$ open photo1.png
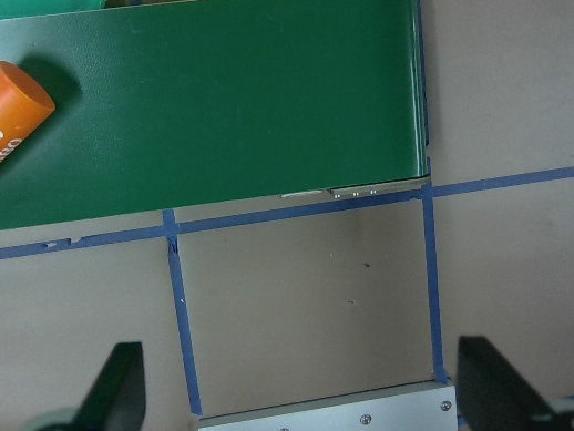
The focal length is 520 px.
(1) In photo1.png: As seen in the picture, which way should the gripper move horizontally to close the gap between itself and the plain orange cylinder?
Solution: left
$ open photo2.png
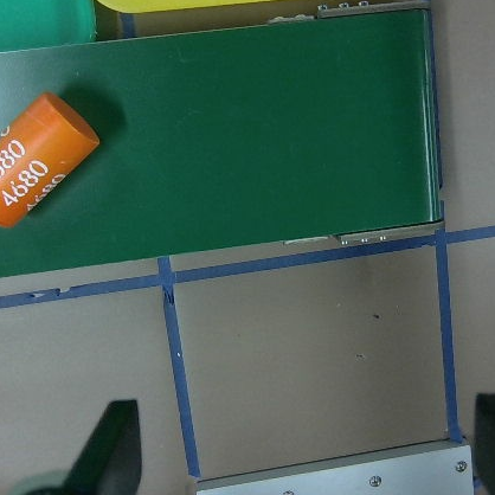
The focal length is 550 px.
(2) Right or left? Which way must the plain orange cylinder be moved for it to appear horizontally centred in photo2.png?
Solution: right
